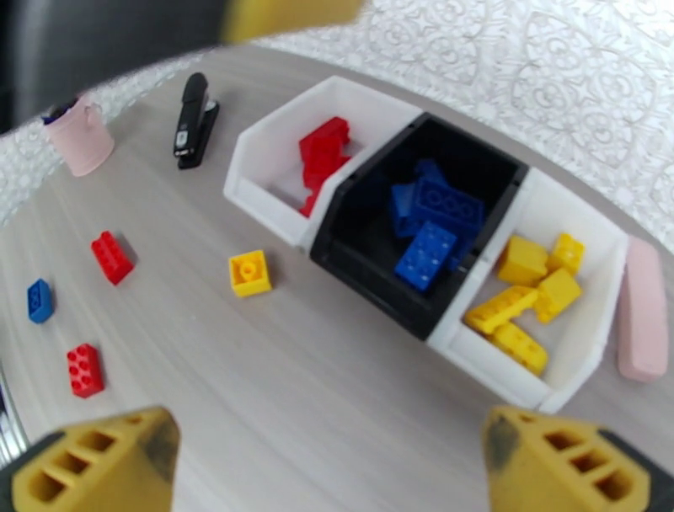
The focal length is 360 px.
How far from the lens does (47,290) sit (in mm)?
319

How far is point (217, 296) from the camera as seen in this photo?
317mm

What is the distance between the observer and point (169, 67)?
2.044 ft

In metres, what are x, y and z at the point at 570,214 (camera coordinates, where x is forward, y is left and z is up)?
(0.267, -0.220, 0.042)

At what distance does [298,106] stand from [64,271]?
0.35 metres

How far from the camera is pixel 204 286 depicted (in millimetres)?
323

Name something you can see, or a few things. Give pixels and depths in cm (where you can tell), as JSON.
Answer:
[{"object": "black tray", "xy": [357, 248]}, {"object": "black bar", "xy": [194, 114], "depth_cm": 40.8}, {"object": "pink cup", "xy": [81, 135], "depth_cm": 39.1}]

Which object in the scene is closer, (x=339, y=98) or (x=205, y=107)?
(x=339, y=98)

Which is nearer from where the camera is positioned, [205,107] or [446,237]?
[446,237]

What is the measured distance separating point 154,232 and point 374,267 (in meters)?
0.26

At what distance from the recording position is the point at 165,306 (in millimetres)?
313

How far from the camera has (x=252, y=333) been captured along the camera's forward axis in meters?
0.30

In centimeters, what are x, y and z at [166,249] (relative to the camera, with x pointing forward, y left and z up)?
(34.9, 18.1, 1.1)

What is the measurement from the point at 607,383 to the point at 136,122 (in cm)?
74.7

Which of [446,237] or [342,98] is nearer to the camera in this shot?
[446,237]

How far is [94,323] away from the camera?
0.30m

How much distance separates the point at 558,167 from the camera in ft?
1.28

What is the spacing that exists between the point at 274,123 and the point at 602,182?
448 mm
